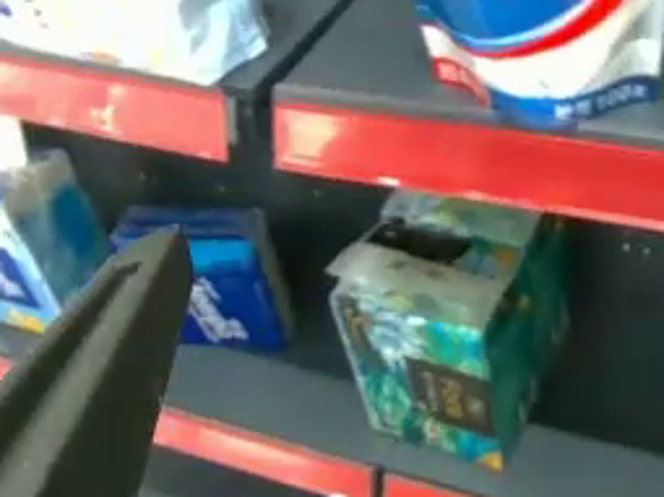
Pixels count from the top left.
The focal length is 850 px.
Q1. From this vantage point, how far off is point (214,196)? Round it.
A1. 98 cm

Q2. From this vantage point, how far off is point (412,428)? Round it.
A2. 74 cm

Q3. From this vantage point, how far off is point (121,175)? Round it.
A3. 103 cm

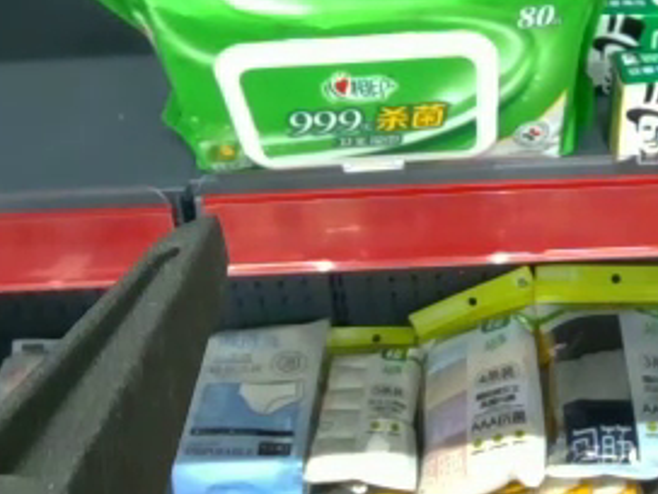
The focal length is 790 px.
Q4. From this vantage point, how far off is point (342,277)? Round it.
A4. 83 cm

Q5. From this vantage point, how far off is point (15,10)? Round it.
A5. 59 cm

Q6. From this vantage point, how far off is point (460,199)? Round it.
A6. 38 cm

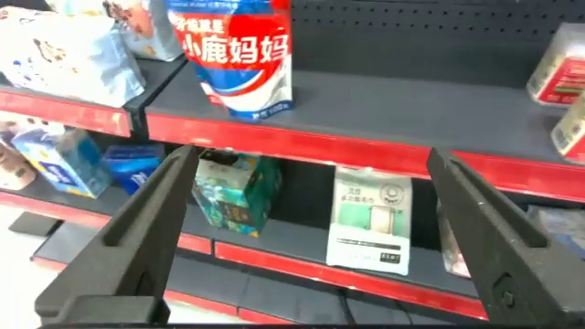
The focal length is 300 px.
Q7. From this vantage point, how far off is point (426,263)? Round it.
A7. 67 cm

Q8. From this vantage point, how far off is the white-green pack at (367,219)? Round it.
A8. 66 cm

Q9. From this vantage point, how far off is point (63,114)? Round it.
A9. 46 cm

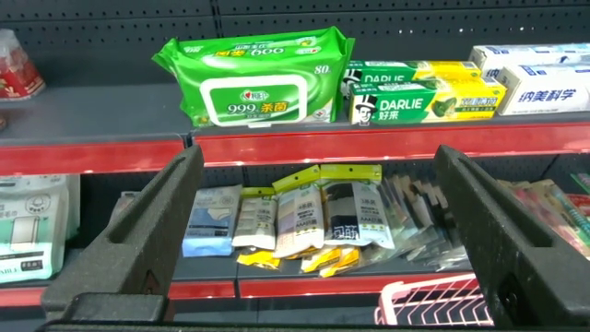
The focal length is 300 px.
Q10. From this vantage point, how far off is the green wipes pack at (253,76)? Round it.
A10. 32 cm

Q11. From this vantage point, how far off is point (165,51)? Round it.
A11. 34 cm

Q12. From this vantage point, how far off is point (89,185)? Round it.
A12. 86 cm

